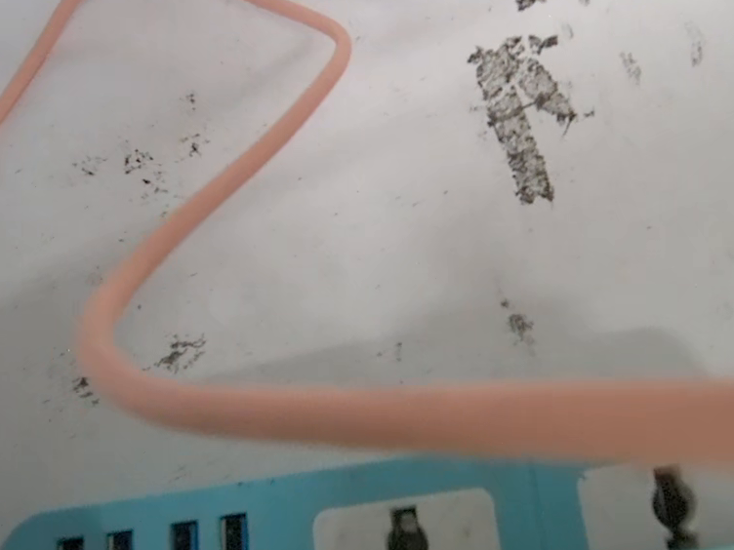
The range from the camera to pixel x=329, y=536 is 12.2 cm.
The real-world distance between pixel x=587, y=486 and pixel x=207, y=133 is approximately 13.0 cm.
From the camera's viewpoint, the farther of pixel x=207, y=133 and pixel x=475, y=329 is pixel x=207, y=133.
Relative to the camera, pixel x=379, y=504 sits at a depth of 12.2 cm.
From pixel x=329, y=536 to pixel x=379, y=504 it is 1.1 cm.
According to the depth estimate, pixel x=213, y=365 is 16.6 cm from the camera.
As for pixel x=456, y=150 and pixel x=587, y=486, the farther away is pixel x=456, y=150.
